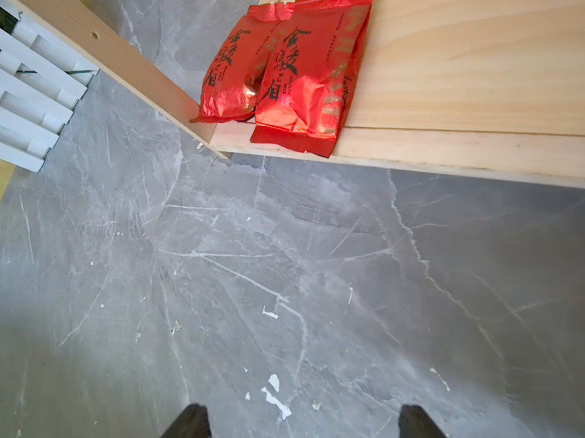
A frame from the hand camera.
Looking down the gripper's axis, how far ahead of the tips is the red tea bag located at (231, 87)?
17.5cm
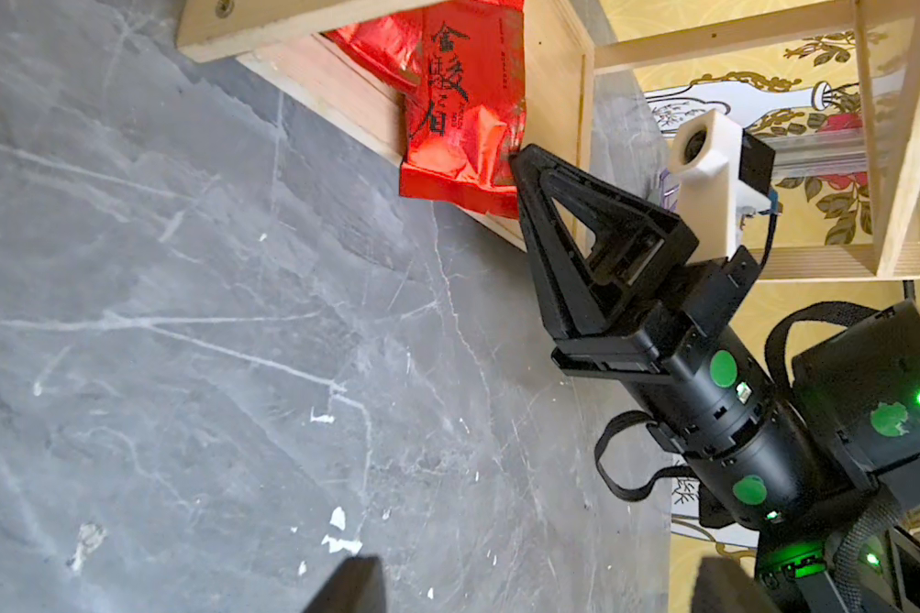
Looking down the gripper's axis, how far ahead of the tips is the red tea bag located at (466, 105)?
19.4cm
